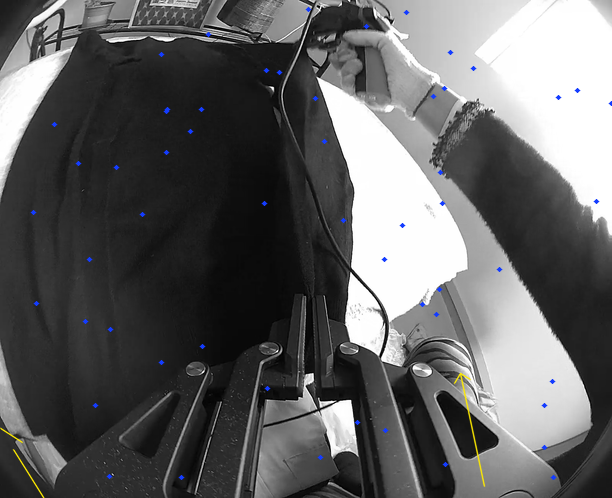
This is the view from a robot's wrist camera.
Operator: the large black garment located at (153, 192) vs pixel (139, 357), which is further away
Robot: The large black garment located at (153, 192).
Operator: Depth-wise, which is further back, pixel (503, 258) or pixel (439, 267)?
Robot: Pixel (503, 258).
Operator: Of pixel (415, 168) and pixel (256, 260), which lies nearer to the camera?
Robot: Pixel (256, 260).
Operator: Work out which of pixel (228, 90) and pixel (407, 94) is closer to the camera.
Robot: Pixel (407, 94).
